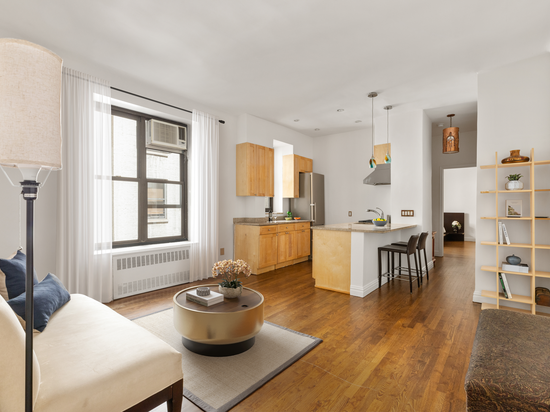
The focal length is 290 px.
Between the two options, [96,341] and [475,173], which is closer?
[96,341]

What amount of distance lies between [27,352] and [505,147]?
4685 millimetres

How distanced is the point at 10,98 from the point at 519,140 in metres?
4.61

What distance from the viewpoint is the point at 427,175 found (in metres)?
5.48

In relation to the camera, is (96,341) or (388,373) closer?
(96,341)

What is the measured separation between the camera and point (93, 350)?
1529mm

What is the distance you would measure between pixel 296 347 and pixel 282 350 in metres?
0.13

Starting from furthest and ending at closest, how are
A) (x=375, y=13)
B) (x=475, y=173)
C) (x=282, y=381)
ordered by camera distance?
(x=475, y=173) > (x=375, y=13) > (x=282, y=381)

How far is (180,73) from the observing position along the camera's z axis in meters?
3.75

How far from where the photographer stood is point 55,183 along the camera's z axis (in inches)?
129

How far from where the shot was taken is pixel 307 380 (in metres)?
2.04

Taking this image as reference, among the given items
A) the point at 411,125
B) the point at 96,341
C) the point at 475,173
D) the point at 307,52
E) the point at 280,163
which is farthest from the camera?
the point at 475,173

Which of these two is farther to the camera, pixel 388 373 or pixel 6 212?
pixel 6 212

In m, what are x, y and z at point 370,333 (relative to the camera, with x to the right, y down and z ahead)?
(0.93, 1.25, 2.82)

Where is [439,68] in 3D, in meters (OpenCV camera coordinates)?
(2.11, -1.76, 3.70)

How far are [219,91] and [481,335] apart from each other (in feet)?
13.9

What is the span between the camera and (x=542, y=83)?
11.1 ft

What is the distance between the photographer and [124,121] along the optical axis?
13.9 feet

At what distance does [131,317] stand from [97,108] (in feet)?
8.40

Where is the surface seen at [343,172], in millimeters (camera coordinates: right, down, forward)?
(1659, -815, 7000)

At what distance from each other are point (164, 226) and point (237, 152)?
1972 millimetres

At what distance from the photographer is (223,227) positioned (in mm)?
5386

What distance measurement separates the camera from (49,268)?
3.27 m
